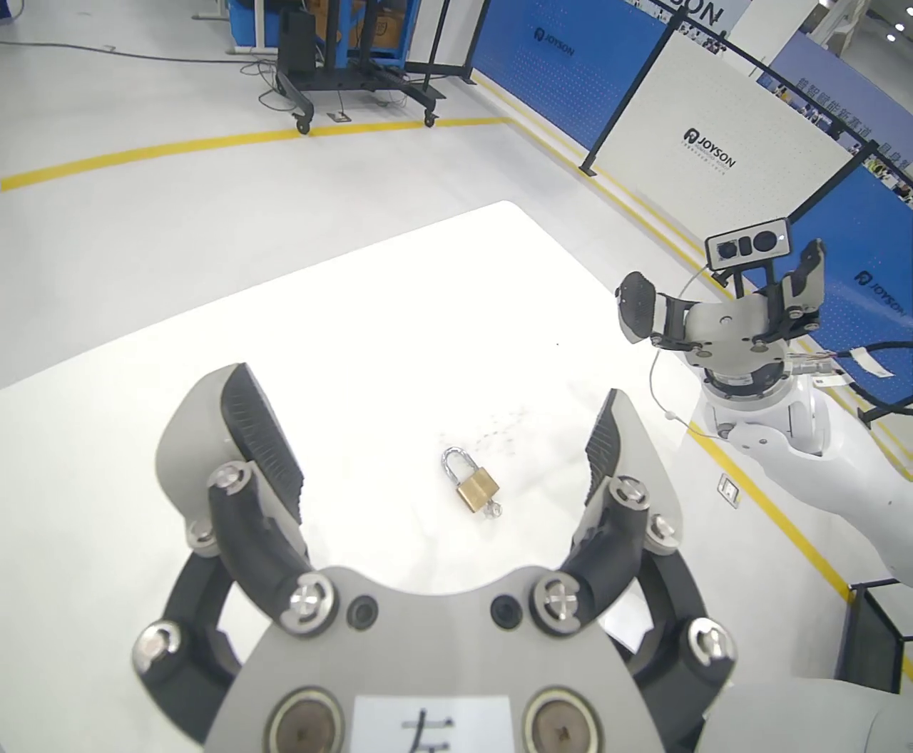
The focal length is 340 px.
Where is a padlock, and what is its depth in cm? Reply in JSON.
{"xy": [480, 487], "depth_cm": 40.0}
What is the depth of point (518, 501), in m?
0.421
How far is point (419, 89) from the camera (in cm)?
219.0
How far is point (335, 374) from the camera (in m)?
0.416
